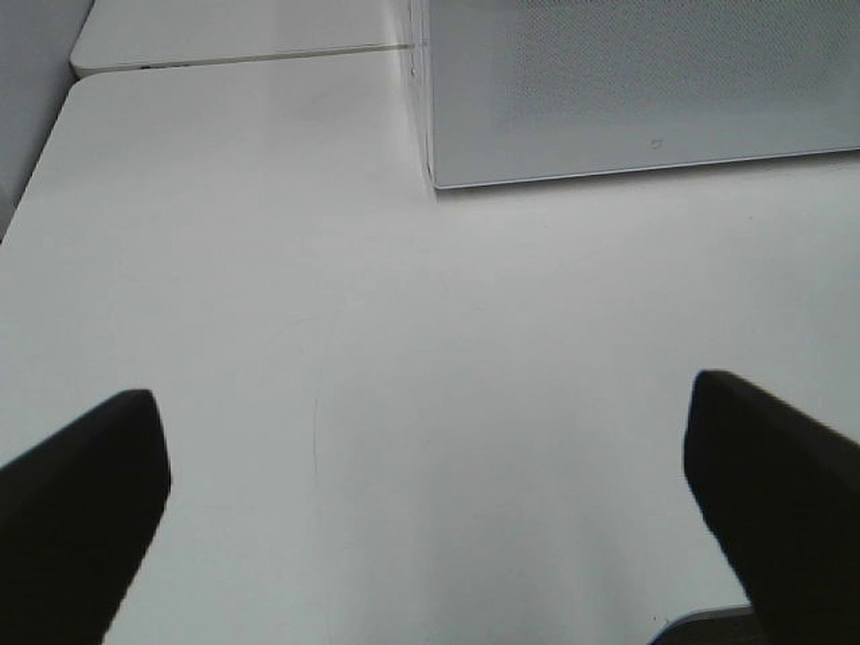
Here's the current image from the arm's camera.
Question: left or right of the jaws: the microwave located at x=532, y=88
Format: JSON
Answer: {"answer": "right"}

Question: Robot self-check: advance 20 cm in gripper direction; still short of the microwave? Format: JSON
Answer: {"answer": true}

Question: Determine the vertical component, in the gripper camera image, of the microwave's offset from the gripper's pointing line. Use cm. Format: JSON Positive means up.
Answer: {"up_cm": 4.2}

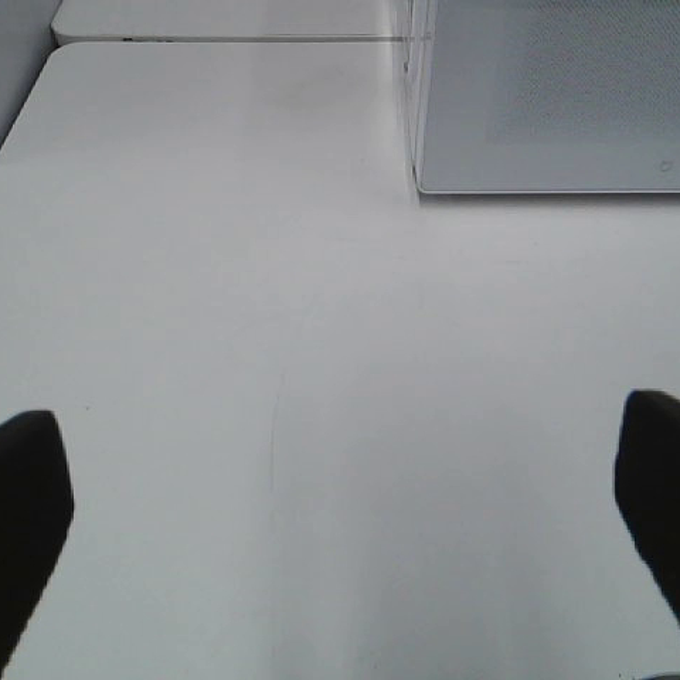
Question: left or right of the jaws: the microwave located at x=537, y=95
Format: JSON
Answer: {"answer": "right"}

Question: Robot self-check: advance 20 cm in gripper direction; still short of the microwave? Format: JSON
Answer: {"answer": true}

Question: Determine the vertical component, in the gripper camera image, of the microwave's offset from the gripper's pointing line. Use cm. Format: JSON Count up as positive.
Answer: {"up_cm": 4.0}

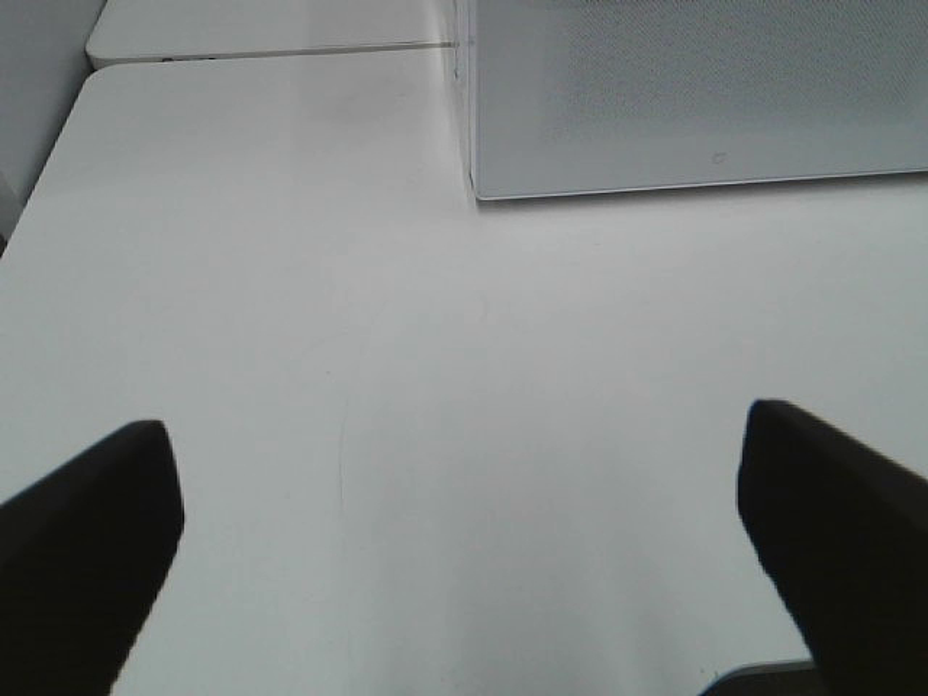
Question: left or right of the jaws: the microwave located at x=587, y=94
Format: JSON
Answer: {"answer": "right"}

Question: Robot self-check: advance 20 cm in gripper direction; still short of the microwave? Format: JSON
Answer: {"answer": true}

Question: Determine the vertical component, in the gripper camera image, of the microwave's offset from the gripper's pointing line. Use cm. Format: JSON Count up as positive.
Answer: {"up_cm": 4.2}

